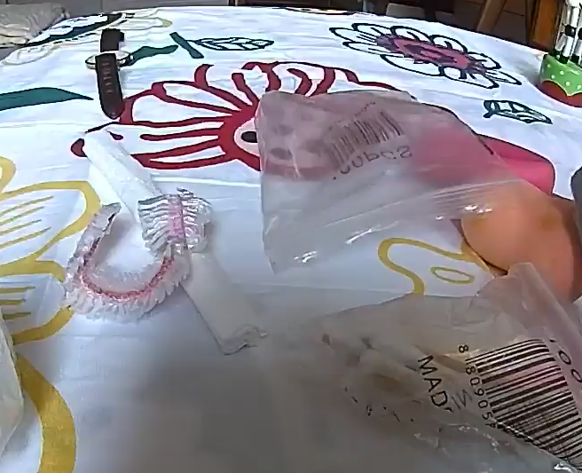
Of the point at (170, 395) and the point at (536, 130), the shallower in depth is the point at (170, 395).
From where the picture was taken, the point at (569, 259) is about 16.5 cm away.
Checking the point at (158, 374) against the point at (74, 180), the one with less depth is the point at (158, 374).
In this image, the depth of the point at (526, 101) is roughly 37.4 cm.
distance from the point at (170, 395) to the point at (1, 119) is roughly 22.9 cm
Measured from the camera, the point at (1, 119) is 28.1 cm away.
